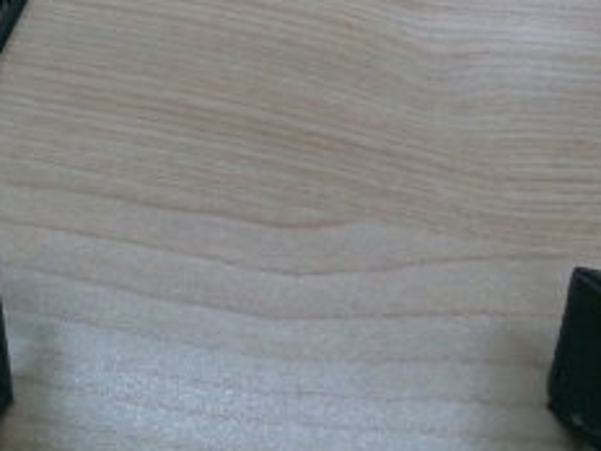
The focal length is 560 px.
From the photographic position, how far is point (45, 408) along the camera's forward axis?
88mm

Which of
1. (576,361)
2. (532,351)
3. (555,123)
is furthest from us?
(555,123)

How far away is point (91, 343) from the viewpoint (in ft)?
0.310

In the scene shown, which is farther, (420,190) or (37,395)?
(420,190)

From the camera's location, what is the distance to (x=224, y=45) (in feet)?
0.431

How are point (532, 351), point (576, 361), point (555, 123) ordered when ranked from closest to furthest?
point (576, 361) < point (532, 351) < point (555, 123)

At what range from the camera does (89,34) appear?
12.9 centimetres

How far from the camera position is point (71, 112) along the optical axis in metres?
0.118

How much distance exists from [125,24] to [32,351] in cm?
8.0

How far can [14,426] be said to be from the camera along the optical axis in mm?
86

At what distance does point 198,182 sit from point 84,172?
0.077ft

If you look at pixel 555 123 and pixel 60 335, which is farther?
pixel 555 123

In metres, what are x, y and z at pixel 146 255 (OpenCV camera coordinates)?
(-0.029, 0.006, 0.104)

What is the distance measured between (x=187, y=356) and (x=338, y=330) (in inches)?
1.06

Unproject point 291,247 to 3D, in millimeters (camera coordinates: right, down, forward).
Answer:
(-2, 4, 108)

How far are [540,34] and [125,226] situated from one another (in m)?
0.107

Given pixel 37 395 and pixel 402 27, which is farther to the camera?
pixel 402 27

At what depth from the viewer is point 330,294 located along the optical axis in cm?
10.5

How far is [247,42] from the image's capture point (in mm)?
132

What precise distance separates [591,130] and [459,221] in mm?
40

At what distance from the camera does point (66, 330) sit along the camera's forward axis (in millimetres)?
95

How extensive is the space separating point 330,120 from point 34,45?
70mm

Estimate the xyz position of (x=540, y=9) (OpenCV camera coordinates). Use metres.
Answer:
(0.057, -0.052, 0.147)
